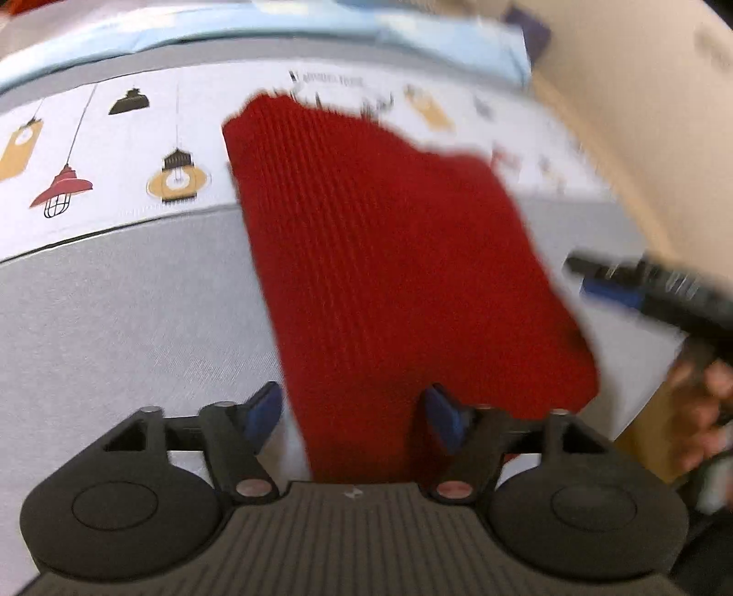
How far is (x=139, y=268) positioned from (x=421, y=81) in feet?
1.972

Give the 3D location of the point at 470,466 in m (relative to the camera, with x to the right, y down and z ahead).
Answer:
(0.026, 0.036, 0.069)

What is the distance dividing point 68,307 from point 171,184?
153mm

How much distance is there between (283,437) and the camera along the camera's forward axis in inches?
8.74

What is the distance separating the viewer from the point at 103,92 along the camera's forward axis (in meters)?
0.311

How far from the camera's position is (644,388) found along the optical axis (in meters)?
0.389

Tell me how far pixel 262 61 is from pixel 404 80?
0.263 meters

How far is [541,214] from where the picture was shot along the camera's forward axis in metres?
0.467

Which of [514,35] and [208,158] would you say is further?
[514,35]

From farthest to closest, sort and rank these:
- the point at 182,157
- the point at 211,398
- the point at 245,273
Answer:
the point at 182,157
the point at 245,273
the point at 211,398

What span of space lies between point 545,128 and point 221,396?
0.914m

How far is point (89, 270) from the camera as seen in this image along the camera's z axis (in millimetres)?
220

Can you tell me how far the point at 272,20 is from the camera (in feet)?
1.602

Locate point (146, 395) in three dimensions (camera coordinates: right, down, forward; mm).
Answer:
(-148, 61, 202)

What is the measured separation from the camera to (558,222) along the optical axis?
18.87 inches

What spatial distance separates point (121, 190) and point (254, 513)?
33.1 centimetres

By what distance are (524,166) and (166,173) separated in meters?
0.562

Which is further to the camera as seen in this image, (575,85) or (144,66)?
(575,85)

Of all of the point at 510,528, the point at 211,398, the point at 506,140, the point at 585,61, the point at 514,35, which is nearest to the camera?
the point at 510,528

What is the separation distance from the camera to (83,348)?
0.196 meters

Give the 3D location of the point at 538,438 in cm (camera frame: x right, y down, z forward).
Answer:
(5.1, 3.7, 8.2)

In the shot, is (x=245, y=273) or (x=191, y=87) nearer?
(x=245, y=273)

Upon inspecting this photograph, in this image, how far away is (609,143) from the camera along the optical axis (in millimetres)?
880
